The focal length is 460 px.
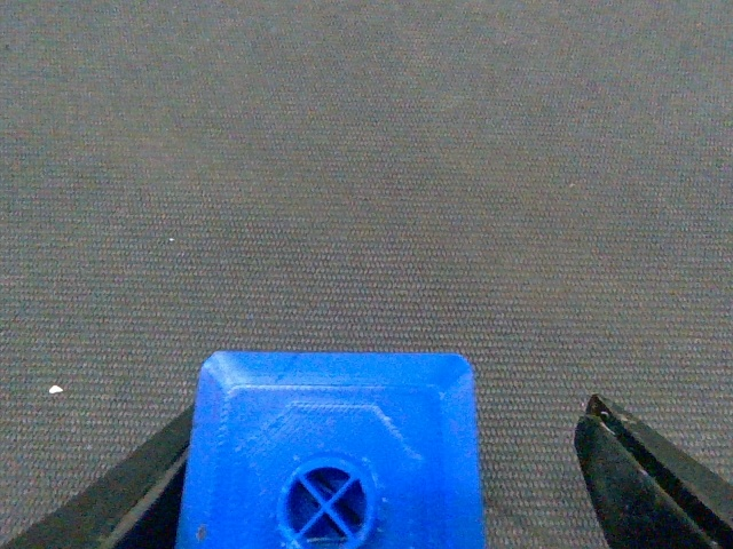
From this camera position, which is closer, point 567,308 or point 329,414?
point 329,414

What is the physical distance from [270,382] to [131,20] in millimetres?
215

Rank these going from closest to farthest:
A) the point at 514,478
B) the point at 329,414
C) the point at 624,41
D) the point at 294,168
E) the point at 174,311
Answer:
the point at 329,414
the point at 514,478
the point at 174,311
the point at 294,168
the point at 624,41

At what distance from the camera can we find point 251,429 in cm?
7.2

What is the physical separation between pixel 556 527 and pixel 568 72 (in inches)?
7.08

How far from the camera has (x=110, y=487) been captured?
0.066 metres

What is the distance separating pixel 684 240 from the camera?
165mm

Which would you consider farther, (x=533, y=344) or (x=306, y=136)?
(x=306, y=136)

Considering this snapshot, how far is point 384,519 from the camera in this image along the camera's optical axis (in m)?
0.068

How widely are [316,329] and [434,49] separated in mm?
140

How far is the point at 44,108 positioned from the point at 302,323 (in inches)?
5.66

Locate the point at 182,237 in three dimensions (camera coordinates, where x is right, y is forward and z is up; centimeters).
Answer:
(-6.8, 16.1, 1.7)

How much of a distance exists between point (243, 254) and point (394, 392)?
0.101 m

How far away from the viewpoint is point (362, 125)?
18.5 centimetres

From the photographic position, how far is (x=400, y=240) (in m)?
0.162

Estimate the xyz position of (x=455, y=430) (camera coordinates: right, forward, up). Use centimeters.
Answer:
(1.2, 7.3, -2.3)

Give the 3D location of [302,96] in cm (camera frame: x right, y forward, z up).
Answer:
(-3.1, 19.1, 7.9)

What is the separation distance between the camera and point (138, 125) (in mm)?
182

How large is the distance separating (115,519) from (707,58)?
0.884 feet

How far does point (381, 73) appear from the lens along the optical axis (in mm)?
198

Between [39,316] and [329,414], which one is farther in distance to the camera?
[39,316]

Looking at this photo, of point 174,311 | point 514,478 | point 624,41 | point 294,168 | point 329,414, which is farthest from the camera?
point 624,41

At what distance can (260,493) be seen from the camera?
0.069m
